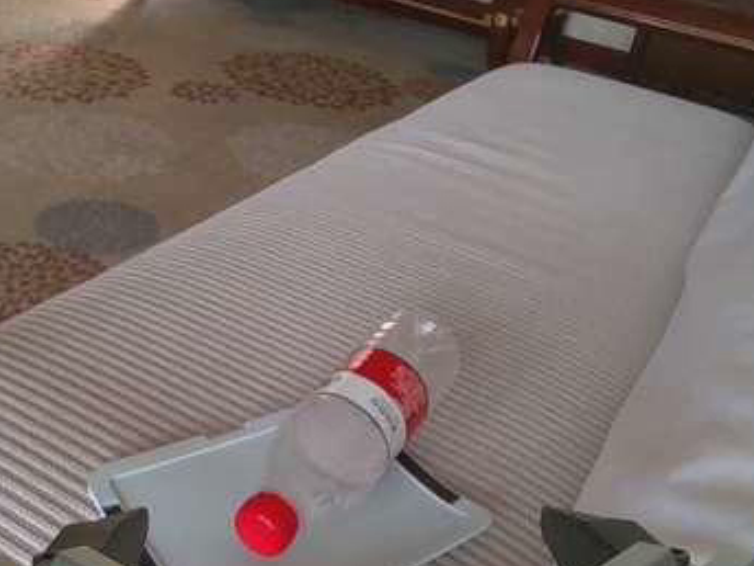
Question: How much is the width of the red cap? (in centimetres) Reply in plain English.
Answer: About 3.2 centimetres.

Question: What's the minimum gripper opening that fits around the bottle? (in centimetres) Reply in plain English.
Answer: My estimate is 6.0 centimetres.

